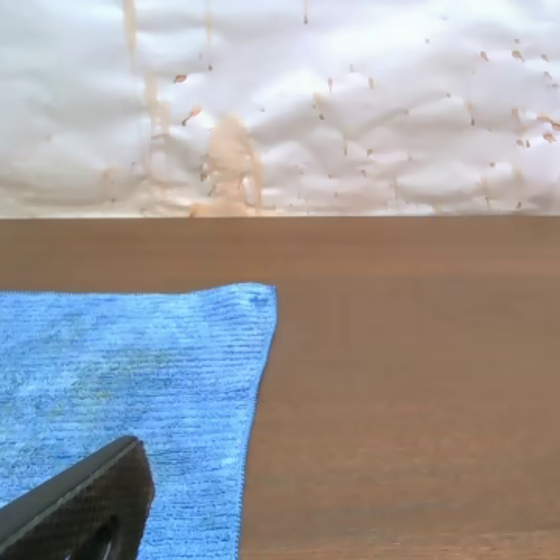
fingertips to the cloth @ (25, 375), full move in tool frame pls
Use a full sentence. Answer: Move 10 in to the left, 6 in down and 8 in forward.
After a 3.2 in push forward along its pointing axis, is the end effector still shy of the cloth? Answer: Yes.
